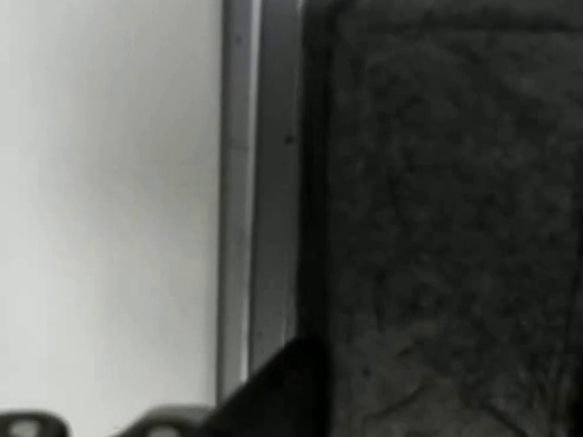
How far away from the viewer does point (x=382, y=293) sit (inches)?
approx. 5.7 inches
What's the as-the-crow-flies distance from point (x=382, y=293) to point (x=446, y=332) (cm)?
approx. 1.3 centimeters
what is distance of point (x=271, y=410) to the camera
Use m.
approx. 0.131 meters
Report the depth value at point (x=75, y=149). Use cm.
approx. 29.1 centimeters
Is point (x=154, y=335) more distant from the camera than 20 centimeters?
yes
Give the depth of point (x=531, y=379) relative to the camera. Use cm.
approx. 14.9 centimeters
